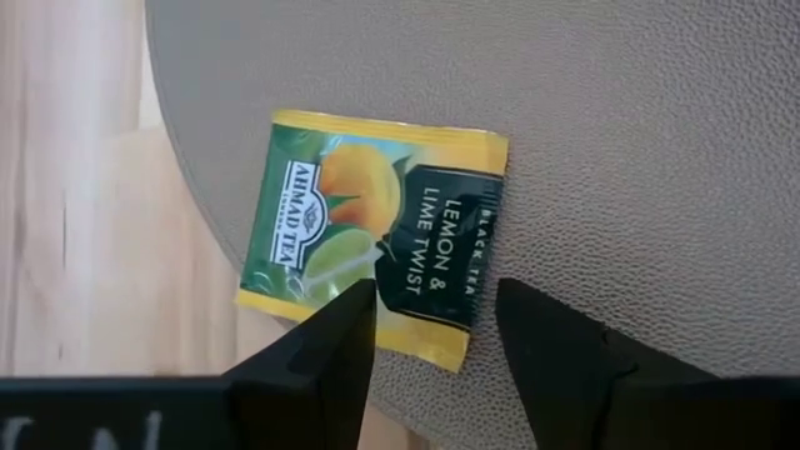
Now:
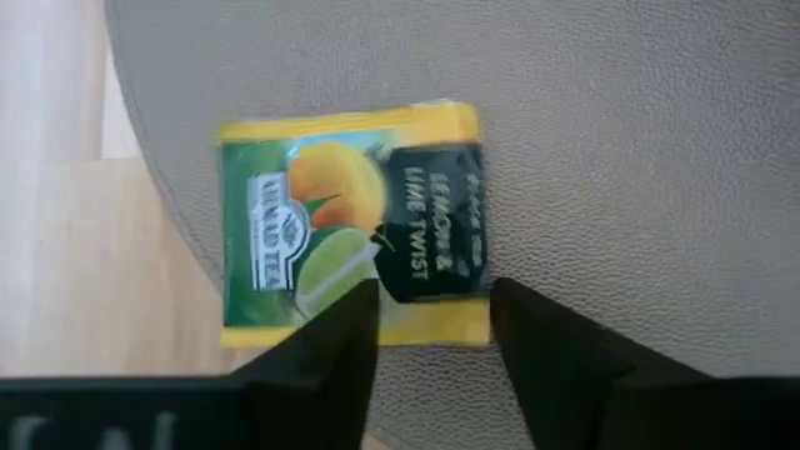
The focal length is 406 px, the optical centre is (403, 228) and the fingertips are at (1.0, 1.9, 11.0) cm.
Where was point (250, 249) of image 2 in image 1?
[275, 224]
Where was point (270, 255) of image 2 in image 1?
[288, 235]
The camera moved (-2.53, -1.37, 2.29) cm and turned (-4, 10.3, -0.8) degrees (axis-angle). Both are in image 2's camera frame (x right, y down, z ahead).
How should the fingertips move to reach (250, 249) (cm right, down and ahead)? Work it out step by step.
In image 1: (275, 224)
Lens distortion: small
Corrected for the turn = (275, 224) rotated by (4, -10.3, 0.8) degrees = (189, 192)
Shift in x = 189 - 250 = -61 px
Pixels from centre = 189 - 403 = -214 px
Depth = (focal length · move right - pixels from centre · move ahead) / shift = (406 · (-2.53) - (-214) · 2.29) / (-61) = (-1027.18 - (-490.06)) / (-61) = -537.12 / (-61) = 8.8 cm
Right of the camera = (x - centre x) · depth / focal length = (250 - 403) · 8.8 / 406 = -3.3 cm
Down from the camera = (y - centre y) · depth / focal length = (249 - 228) · 8.8 / 406 = 0.5 cm
Offset = (right, down, depth) - fingertips = (-3.3, 0.5, 8.8) - (1.0, 1.9, 11.0) = (-4.3, -1.4, -2.2) cm
Between the fingers? no
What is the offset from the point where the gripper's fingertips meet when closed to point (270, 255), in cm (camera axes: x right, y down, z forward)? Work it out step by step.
In image 1: (288, 235)
Lens distortion: small
Corrected for the turn = (288, 235) rotated by (4, -10.3, 0.8) degrees = (204, 204)
Shift in x = 204 - 270 = -66 px
Pixels from centre = 204 - 403 = -199 px
Depth = (focal length · move right - pixels from centre · move ahead) / shift = (406 · (-2.53) - (-199) · 2.29) / (-66) = (-1027.18 - (-455.71)) / (-66) = -571.47 / (-66) = 8.7 cm
Right of the camera = (x - centre x) · depth / focal length = (270 - 403) · 8.7 / 406 = -2.8 cm
Down from the camera = (y - centre y) · depth / focal length = (255 - 228) · 8.7 / 406 = 0.6 cm
Offset = (right, down, depth) - fingertips = (-2.8, 0.6, 8.7) - (1.0, 1.9, 11.0) = (-3.8, -1.3, -2.3) cm
Between the fingers? no
